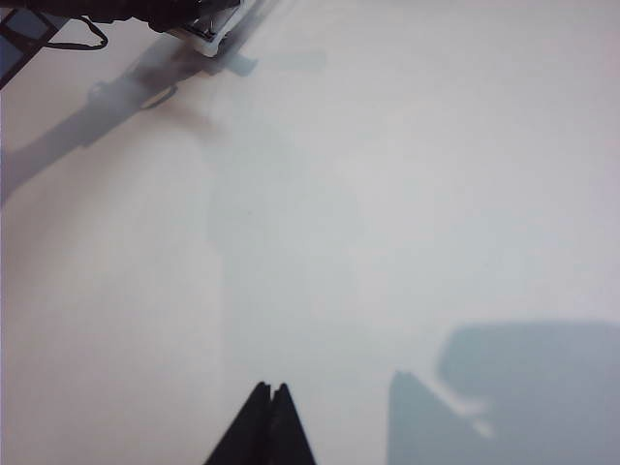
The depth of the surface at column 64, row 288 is 13.3 inches.
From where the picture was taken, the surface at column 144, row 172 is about 14.6 inches away.
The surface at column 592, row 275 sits 7.2 inches from the camera.
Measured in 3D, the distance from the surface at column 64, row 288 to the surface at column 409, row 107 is 11.2 inches.
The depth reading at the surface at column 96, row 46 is 20.8 inches.
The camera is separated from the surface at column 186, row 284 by 11.2 inches.
